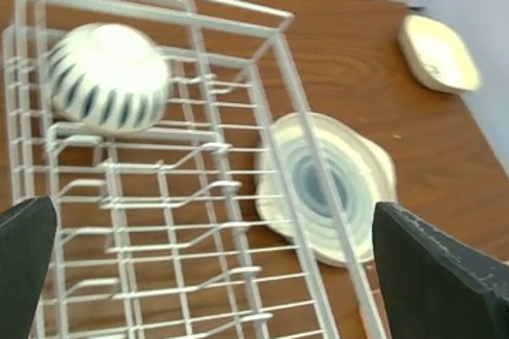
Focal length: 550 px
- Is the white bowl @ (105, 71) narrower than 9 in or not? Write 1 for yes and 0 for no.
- 1
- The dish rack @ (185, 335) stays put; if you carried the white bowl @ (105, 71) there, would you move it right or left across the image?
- Right.
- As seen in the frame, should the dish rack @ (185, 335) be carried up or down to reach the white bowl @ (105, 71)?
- Up.
